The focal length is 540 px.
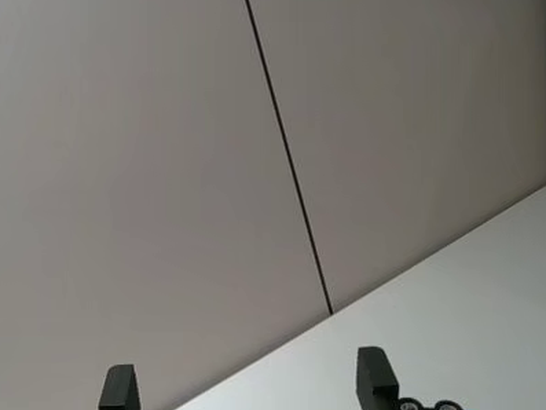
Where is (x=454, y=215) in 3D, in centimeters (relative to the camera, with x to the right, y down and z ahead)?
(22.3, 1.2, 68.9)

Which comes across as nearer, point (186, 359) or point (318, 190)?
point (186, 359)

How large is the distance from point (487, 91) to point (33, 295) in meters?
0.56

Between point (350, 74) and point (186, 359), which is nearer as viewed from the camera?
point (186, 359)

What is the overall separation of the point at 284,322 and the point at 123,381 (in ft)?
1.42

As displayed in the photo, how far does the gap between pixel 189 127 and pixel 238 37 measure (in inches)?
3.81

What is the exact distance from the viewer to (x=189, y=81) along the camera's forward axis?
47.9 cm

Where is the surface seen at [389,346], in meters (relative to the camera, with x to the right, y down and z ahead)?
(0.111, 0.135, 0.533)

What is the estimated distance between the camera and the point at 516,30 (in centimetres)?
68.2

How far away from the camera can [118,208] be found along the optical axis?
458 millimetres

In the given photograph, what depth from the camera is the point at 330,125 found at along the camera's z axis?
569 millimetres

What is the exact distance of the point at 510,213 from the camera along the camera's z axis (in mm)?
717

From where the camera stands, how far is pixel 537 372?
460 mm

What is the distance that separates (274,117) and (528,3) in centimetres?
38.5

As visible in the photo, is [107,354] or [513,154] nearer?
[107,354]

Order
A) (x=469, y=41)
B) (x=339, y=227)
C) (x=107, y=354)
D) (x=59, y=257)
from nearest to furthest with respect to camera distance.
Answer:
(x=59, y=257) → (x=107, y=354) → (x=339, y=227) → (x=469, y=41)

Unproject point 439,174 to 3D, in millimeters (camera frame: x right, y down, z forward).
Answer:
(197, -37, 662)

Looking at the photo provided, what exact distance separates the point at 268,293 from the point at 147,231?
0.15 metres

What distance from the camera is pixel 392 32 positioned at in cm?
59.0

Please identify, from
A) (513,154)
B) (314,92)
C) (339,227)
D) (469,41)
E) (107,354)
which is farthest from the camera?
(513,154)

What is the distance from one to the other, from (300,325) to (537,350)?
222 millimetres

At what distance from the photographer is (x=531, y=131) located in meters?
0.73

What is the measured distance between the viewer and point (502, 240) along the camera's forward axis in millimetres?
668
